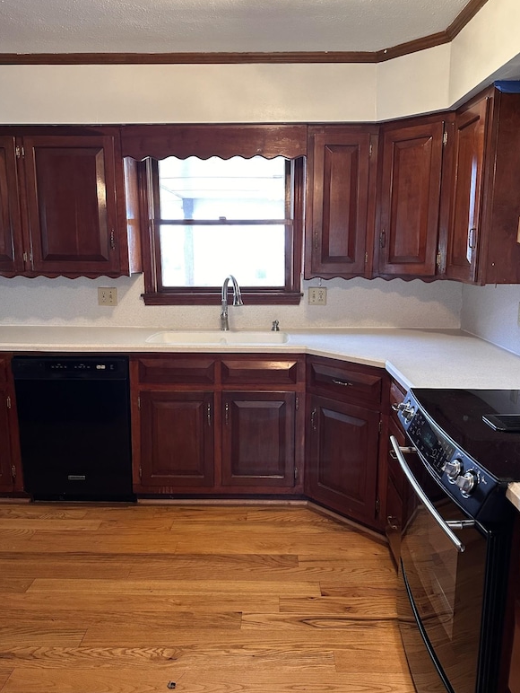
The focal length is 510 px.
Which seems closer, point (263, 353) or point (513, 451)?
point (513, 451)

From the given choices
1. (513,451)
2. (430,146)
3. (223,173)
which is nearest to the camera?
(513,451)

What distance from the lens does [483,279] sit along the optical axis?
2.09m

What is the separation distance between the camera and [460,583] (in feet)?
4.22

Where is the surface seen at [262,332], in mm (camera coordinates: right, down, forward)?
(14, -83, 3054)

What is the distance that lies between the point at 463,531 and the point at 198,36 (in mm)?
2376

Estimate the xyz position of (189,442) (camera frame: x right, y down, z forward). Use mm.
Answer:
(-375, 514, 2730)

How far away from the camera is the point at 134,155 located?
276 centimetres

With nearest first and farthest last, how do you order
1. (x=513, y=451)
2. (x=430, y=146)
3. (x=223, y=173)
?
1. (x=513, y=451)
2. (x=430, y=146)
3. (x=223, y=173)

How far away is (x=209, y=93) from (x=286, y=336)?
136 cm

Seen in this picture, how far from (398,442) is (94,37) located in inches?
91.9

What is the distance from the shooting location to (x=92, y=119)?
8.91ft

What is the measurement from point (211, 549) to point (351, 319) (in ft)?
5.04

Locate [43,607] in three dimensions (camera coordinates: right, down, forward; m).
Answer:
(-0.86, 1.03, 2.03)

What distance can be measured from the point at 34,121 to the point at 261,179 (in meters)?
1.27

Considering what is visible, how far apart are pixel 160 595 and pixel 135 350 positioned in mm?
1155

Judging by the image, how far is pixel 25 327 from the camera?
3.19m

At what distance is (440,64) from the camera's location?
2.36 m

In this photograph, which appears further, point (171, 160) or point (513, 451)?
point (171, 160)

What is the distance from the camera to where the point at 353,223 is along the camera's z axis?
2737 millimetres

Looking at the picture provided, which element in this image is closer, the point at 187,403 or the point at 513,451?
the point at 513,451

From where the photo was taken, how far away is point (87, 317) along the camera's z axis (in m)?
3.20

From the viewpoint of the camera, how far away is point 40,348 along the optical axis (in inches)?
104
